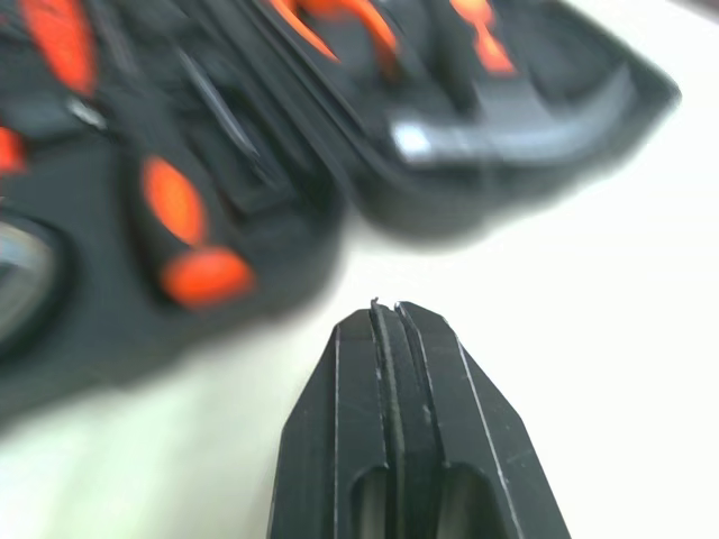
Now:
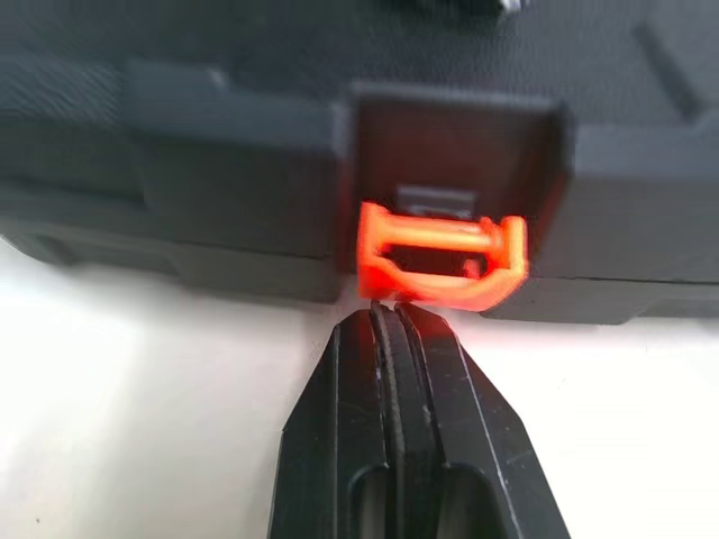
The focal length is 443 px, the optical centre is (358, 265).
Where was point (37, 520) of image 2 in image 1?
out of view
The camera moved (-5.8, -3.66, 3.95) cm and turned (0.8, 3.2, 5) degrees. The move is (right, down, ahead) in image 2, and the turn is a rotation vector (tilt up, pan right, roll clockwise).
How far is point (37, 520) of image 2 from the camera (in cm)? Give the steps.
In image 1: out of view, so can't triangulate
Depth ≈ 8.7 cm
